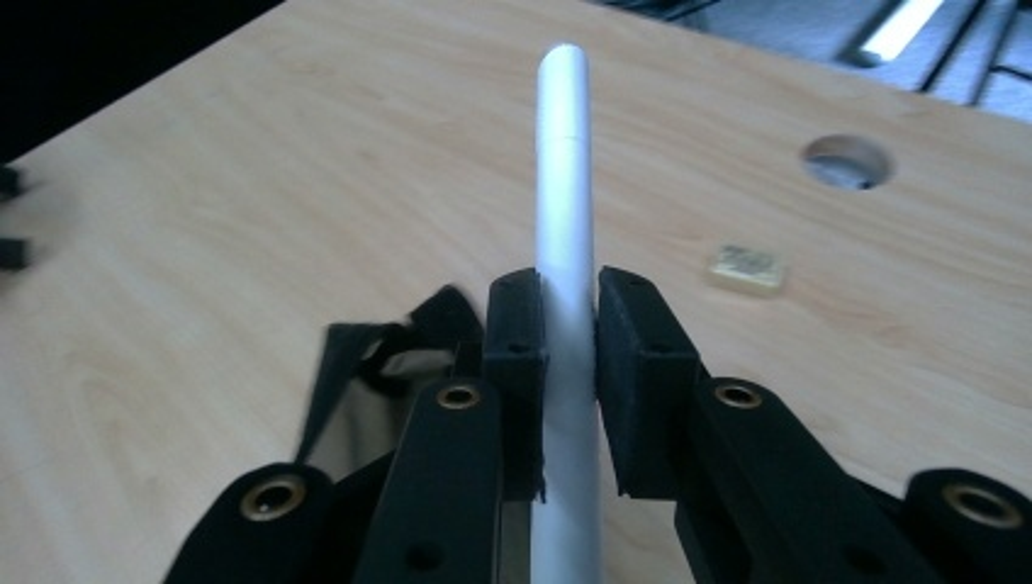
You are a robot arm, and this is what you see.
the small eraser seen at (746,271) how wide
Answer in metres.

0.023 m

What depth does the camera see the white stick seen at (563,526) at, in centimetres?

8.3 cm

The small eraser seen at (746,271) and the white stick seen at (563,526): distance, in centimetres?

22.5 cm

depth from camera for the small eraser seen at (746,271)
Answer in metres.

0.273 m

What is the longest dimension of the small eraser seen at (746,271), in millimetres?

34 mm

